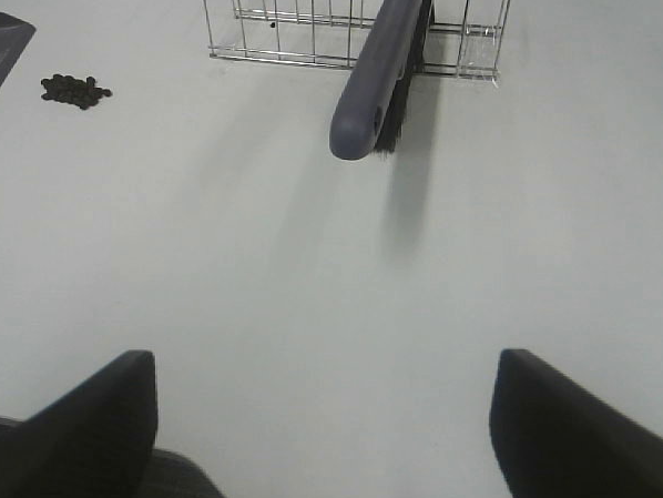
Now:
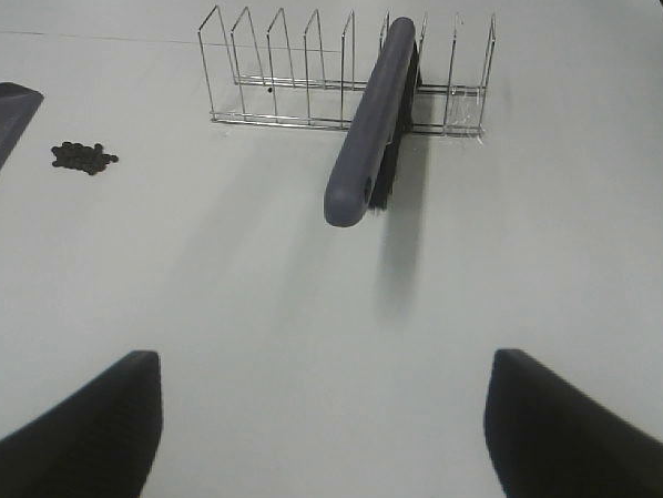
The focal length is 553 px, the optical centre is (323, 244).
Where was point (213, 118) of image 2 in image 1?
[212, 53]
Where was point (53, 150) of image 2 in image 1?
[43, 82]
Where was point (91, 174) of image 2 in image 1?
[83, 108]
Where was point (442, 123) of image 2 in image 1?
[456, 64]
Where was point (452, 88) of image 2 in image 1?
[467, 27]
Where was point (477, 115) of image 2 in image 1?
[493, 56]
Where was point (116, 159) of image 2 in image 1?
[110, 93]
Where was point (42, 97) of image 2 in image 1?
[34, 29]
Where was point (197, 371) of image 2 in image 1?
[194, 312]
